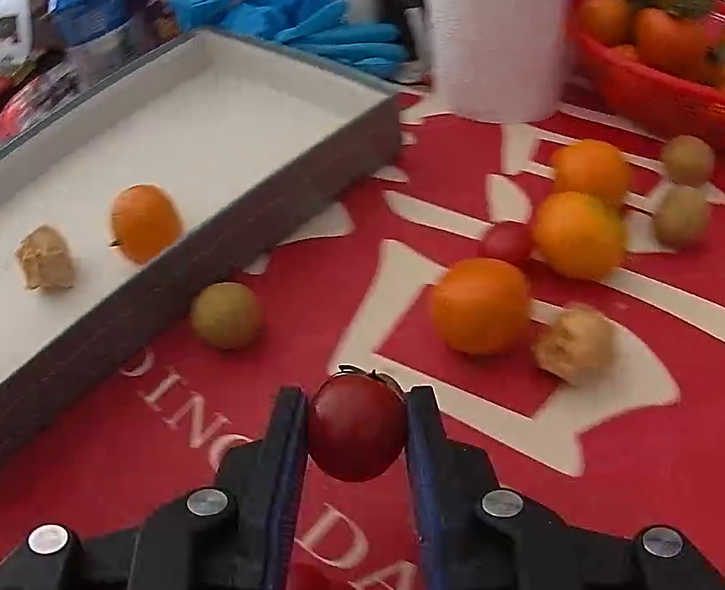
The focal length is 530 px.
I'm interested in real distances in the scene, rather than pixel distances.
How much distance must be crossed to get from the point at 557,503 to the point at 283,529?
0.102 meters

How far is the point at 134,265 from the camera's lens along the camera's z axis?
9.38 inches

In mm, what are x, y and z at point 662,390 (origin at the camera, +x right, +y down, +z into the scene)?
(106, 35, 163)

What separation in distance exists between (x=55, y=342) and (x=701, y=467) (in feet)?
0.759

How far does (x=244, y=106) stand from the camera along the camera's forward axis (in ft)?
1.044

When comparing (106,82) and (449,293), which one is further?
(106,82)

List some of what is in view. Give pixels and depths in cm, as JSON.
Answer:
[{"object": "husked fruit", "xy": [575, 345], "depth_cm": 15.9}, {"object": "small red tomato", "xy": [358, 427], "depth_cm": 10.7}, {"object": "green fruit", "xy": [225, 315], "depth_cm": 18.9}]

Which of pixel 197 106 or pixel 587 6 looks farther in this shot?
pixel 197 106

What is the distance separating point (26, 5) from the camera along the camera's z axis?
322 millimetres

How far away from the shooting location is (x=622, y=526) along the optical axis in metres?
0.137

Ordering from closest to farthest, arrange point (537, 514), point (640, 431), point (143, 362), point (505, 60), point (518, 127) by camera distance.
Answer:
point (537, 514), point (640, 431), point (143, 362), point (505, 60), point (518, 127)

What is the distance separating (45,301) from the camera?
0.232 m

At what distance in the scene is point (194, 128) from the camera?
1.019 ft

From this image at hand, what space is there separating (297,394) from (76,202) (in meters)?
0.245

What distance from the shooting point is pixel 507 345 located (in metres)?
0.170

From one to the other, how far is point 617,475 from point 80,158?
35.5cm

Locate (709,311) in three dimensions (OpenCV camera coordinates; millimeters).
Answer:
(139, 8, 179)

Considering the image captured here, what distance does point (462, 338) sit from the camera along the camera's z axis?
0.560 feet
